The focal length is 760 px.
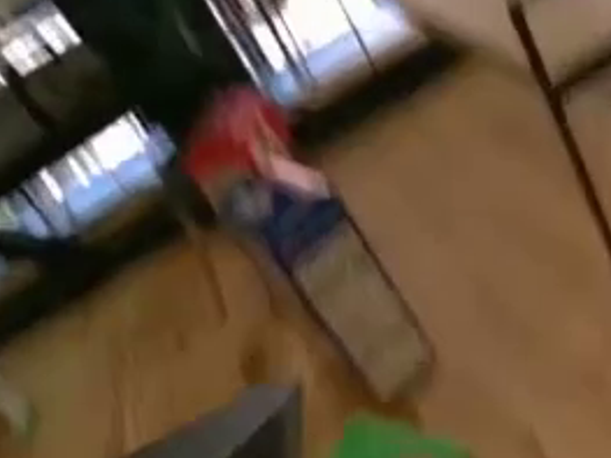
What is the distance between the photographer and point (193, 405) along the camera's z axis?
0.500m

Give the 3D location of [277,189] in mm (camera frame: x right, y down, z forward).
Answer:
(-12, -19, 374)

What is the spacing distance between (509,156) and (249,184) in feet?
0.743

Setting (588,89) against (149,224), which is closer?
(588,89)

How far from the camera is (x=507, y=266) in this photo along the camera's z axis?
1.446ft

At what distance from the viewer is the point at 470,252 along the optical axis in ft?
1.546

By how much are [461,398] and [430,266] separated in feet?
0.396

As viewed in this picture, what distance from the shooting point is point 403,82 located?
703 mm

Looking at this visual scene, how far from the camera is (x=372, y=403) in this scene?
1.349 ft

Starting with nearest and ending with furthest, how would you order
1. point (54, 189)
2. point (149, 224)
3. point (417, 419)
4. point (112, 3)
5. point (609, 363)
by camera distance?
point (609, 363), point (417, 419), point (112, 3), point (149, 224), point (54, 189)

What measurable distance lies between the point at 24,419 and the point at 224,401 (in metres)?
0.176

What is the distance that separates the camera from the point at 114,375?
0.584 m

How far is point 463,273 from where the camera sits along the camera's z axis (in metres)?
0.457

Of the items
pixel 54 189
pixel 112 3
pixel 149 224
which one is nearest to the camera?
pixel 112 3

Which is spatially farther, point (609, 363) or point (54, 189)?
point (54, 189)

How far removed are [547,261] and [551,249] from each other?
1.0 centimetres

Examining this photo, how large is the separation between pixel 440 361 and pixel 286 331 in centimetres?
13.4

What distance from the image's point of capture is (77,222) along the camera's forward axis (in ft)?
2.960

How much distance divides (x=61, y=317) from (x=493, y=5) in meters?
0.507

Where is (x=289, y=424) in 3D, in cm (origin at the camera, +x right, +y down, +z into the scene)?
(-0.2, 2.7, 10.4)

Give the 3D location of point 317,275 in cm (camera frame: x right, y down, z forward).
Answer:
(0.7, 2.2, 36.2)

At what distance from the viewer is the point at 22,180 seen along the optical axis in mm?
1039

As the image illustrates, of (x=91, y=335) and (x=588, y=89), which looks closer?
(x=588, y=89)
